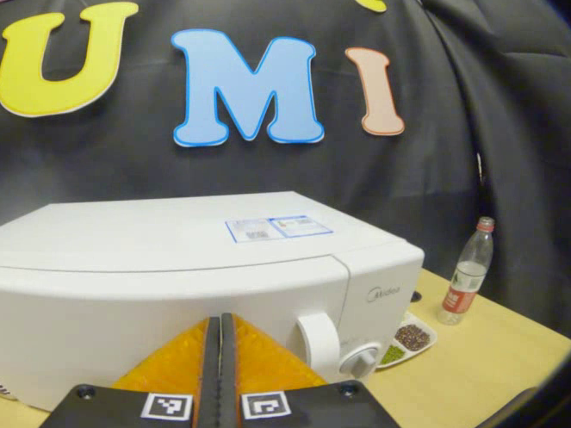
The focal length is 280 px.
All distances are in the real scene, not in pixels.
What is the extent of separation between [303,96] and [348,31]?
0.35 metres

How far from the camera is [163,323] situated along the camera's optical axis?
0.464 ft

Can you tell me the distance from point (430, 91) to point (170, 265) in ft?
3.43

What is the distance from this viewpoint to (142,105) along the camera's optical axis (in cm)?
46.0

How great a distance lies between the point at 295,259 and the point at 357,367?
0.492 ft

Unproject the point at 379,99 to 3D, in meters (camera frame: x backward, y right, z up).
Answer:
(-0.729, 0.301, 0.371)

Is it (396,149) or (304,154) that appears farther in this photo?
(396,149)

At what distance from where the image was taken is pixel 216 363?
9.5 centimetres

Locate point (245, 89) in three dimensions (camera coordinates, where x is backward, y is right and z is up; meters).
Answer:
(-0.552, -0.076, 0.315)

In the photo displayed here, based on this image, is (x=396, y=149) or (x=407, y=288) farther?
(x=396, y=149)

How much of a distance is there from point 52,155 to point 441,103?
3.945 ft

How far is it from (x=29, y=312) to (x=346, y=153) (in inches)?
28.18

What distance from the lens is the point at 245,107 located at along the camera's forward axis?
56.0 centimetres

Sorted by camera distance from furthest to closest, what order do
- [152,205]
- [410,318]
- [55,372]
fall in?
[410,318]
[152,205]
[55,372]

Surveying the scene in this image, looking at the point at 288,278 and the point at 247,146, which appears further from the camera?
the point at 247,146

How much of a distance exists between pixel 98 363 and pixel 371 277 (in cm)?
20.7

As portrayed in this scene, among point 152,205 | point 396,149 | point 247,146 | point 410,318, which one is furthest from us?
point 396,149

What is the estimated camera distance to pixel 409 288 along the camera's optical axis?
215mm

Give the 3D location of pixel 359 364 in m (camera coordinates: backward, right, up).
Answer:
(-0.220, 0.080, -0.160)

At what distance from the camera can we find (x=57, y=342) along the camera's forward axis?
0.12 metres

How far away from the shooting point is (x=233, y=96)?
21.36 inches

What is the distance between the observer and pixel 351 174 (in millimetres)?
709

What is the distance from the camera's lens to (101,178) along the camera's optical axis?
17.90 inches
